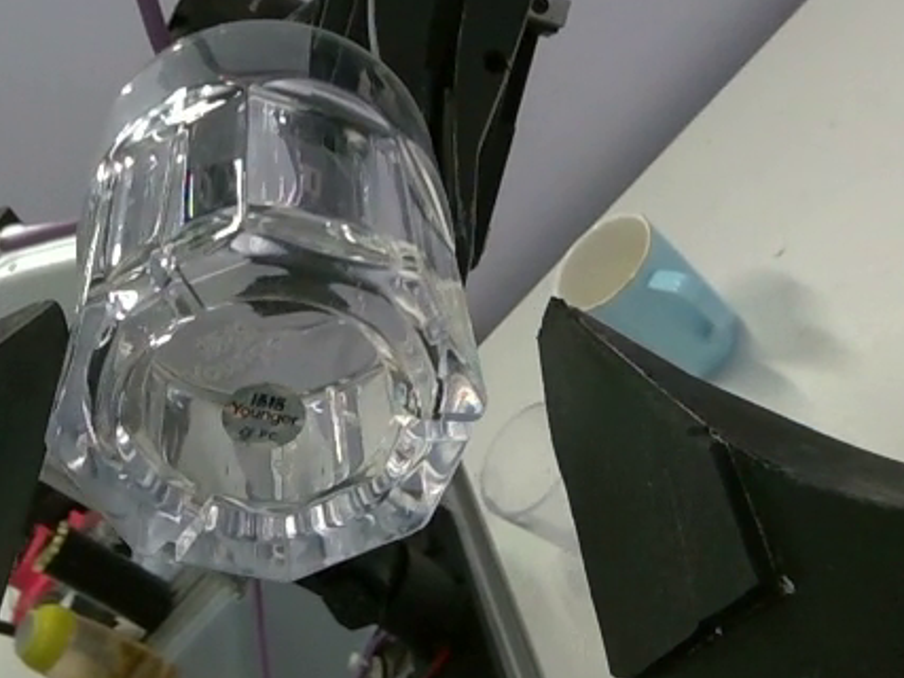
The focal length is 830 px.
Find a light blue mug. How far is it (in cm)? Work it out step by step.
Position in the image: (621, 274)
Endpoints: (576, 243), (735, 335)
Size in pixels = √((735 - 576)² + (335 - 243)²) = 184 px
Actual size ≈ 12.5 cm
Distance from the camera = focal length × actual size / size in pixels = 830 × 12.5 / 184 = 56.4 cm
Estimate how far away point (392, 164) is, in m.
0.146
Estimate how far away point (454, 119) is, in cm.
22.0
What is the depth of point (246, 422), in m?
0.126
